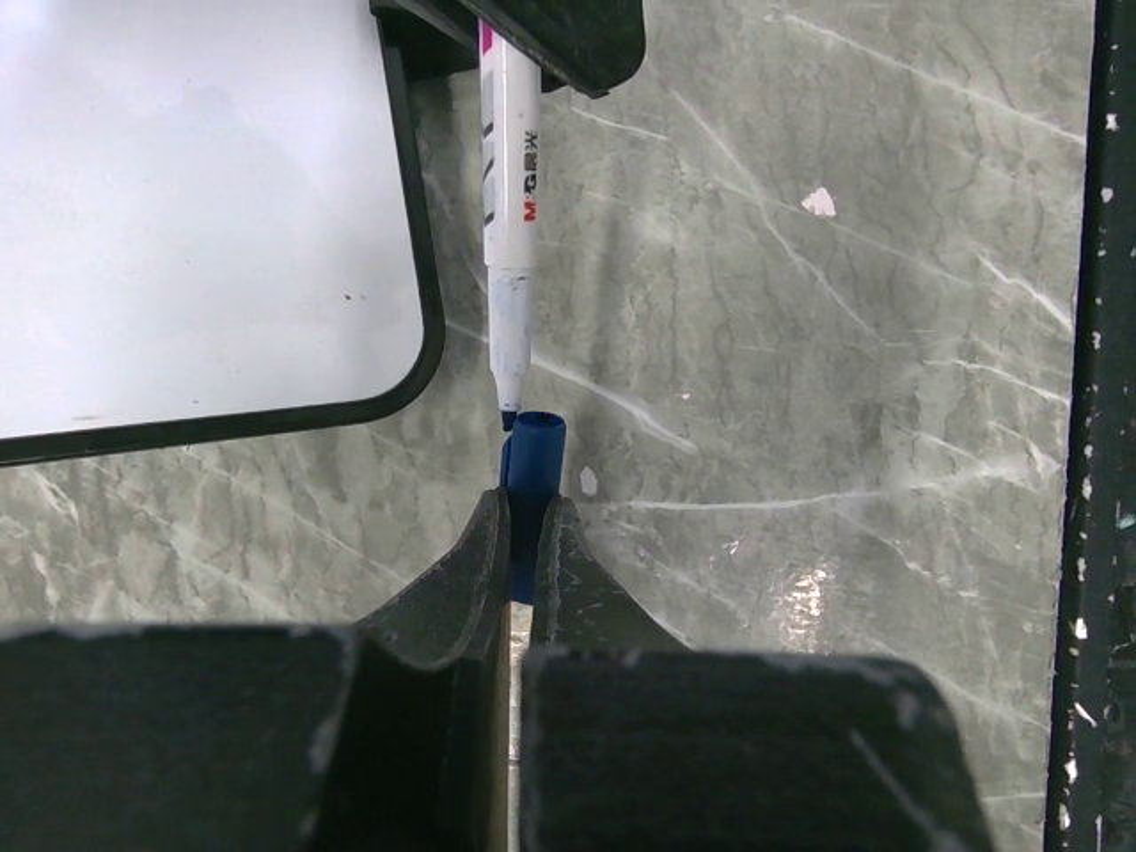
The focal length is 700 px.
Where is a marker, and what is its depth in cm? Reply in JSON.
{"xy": [510, 75], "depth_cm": 11.2}
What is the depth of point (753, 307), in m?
0.204
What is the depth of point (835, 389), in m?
0.200
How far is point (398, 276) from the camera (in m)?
0.185
